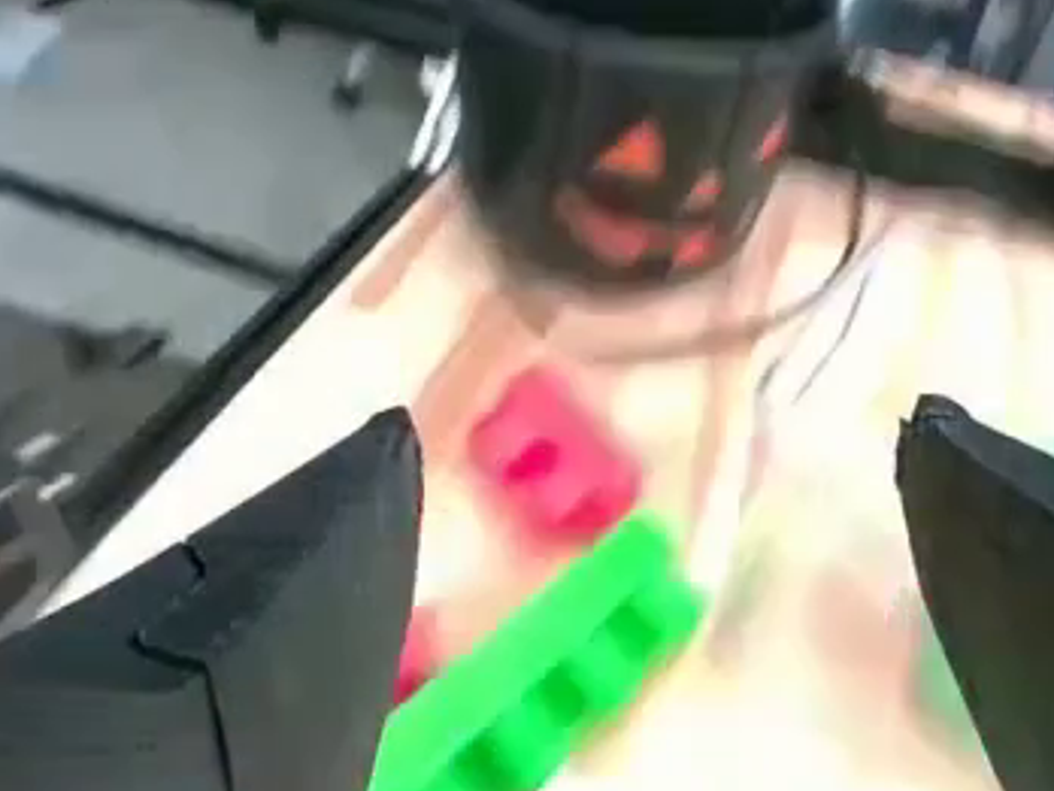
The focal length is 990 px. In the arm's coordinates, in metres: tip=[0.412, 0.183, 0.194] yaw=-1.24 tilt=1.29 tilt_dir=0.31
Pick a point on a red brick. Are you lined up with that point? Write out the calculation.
Red brick: pixel (549, 453)
Going straight down, the gripper lands: below the image
Gap right in the image ≈ -0.013 m
Gap up in the image ≈ 0.172 m
Image right, in the arm's axes = (cos(yaw), sin(yaw)) = (cos(-1.24), sin(-1.24)) = (0.325, -0.946)
Image up, in the arm's axes = (-sin(yaw), cos(yaw)) = (0.946, 0.325)
Move = gap right × image right + gap up × image up = -0.013 × (0.325, -0.946) + 0.172 × (0.946, 0.325) = (0.158, 0.068) m
New position = tip + move = (0.412, 0.183) + (0.158, 0.068) = (0.570, 0.251) m
Distance to move = √(0.158² + 0.068²) = 0.172 m
Lined up (within 0.02 m)? 0.172 ≥ 0.02, so no
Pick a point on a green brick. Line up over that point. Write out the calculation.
Green brick: pixel (534, 665)
Going straight down, the gripper lands: below the image
Gap right in the image ≈ -0.014 m
Gap up in the image ≈ 0.085 m
Image right, in the arm's axes = (cos(yaw), sin(yaw)) = (cos(-1.24), sin(-1.24)) = (0.325, -0.946)
Image up, in the arm's axes = (-sin(yaw), cos(yaw)) = (0.946, 0.325)
Move = gap right × image right + gap up × image up = -0.014 × (0.325, -0.946) + 0.085 × (0.946, 0.325) = (0.076, 0.041) m
New position = tip + move = (0.412, 0.183) + (0.076, 0.041) = (0.488, 0.224) m
Distance to move = √(0.076² + 0.041²) = 0.086 m
Lined up already (within 0.02 m)? 0.086 ≥ 0.02, so no
